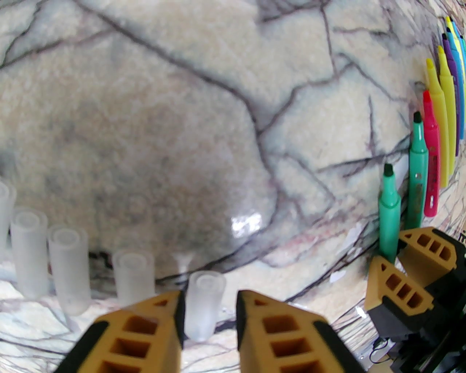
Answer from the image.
Operator: How far left or right should I steer the arm to line up with the green pen at x=389, y=200? (Unit: centimetres) Roughly is fine. Leave out the unit. Count right as positive.
Robot: 11
Operator: As seen by the hand camera, should the hand move up or down to line up on the green pen at x=389, y=200?
Robot: up
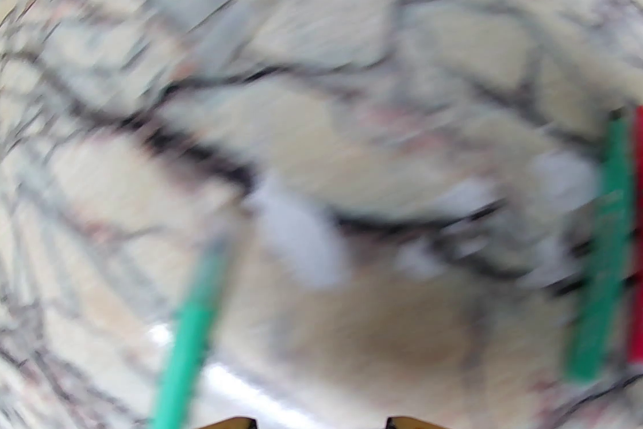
Operator: How far left or right should I steer the arm to line up with the green pen at x=614, y=219? (Unit: centimetres) Roughly is fine. Leave out the unit. Use signs: + is right.
Robot: 12
Operator: As seen by the hand camera, should the hand move up or down to line up on the green pen at x=614, y=219?
Robot: up
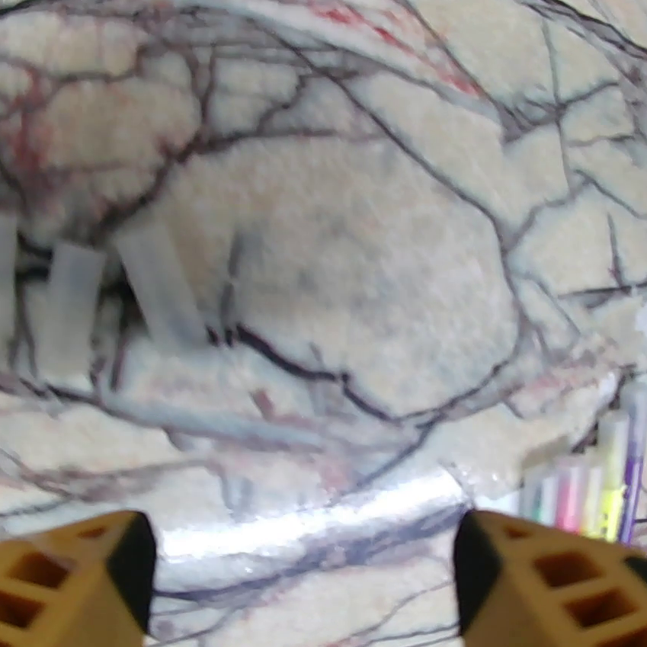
Operator: How far left or right should I steer the arm to line up with the purple pen at x=636, y=395? (Unit: centimetres) Roughly is fine. Leave out the unit. Use signs: + is right.
Robot: 17
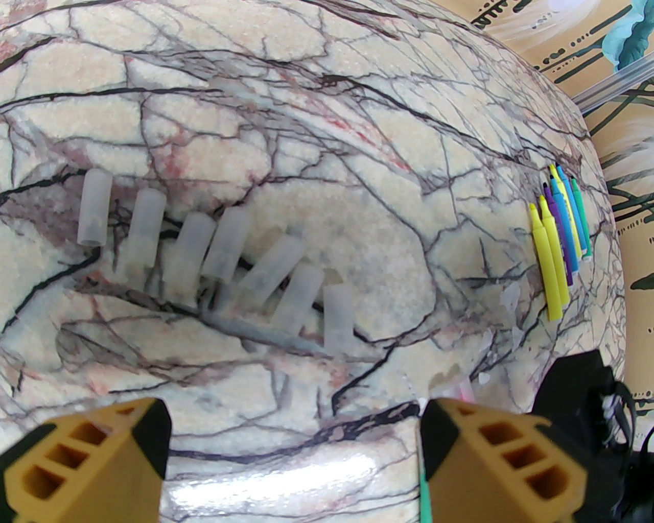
Operator: How far left or right should I steer the arm to line up with the purple pen at x=545, y=189? (Unit: centimetres) Roughly is fine. Leave out the unit. Positive means right.
Robot: 29
